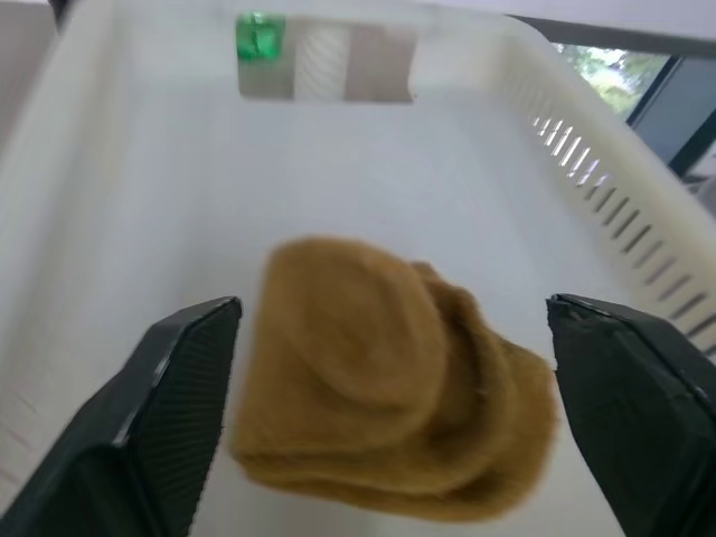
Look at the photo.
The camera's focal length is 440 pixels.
In the real scene, the surface at 205,143 and the surface at 265,21 are separated by 3.2 inches, point to point.
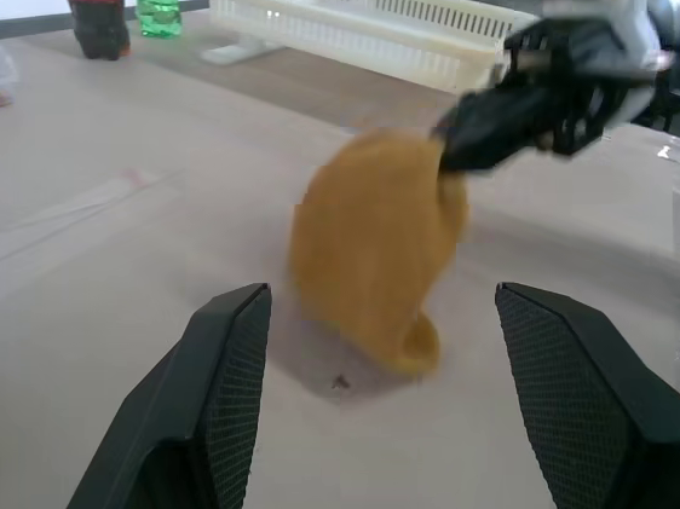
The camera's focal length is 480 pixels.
In the real scene, the surface at 484,16 and the surface at 582,346 are separated by 24.7 inches, point to point.
